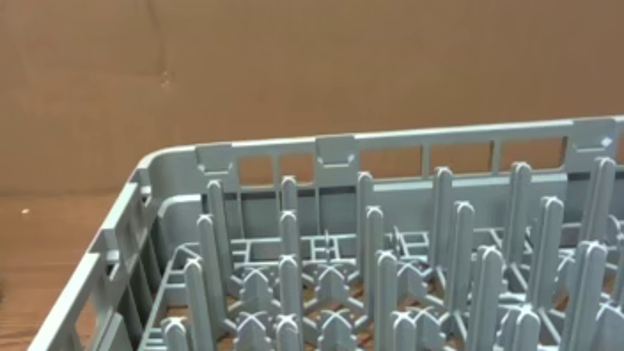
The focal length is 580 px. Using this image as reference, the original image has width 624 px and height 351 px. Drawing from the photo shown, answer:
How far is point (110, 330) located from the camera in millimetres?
313

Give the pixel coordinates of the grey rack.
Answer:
(376, 311)

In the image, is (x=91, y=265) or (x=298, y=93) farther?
(x=298, y=93)

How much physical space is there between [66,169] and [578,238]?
50.3 centimetres

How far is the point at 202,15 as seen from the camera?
559mm

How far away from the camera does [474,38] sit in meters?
0.575

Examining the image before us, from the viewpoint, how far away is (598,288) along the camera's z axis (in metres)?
0.319

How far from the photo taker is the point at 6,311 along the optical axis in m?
0.429

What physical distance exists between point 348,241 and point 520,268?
12.3 centimetres

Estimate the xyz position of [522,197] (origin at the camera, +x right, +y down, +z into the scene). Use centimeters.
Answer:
(14.1, 1.6, 41.7)

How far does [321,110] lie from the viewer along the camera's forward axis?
0.599 metres

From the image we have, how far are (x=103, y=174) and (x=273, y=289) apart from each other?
0.977 ft

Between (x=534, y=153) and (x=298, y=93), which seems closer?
(x=534, y=153)

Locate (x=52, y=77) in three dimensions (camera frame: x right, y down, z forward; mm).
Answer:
(-274, -105, 579)

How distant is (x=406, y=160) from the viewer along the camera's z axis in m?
0.495

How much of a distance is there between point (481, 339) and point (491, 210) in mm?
170

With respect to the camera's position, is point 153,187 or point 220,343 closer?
point 220,343

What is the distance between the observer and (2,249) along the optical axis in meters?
0.523
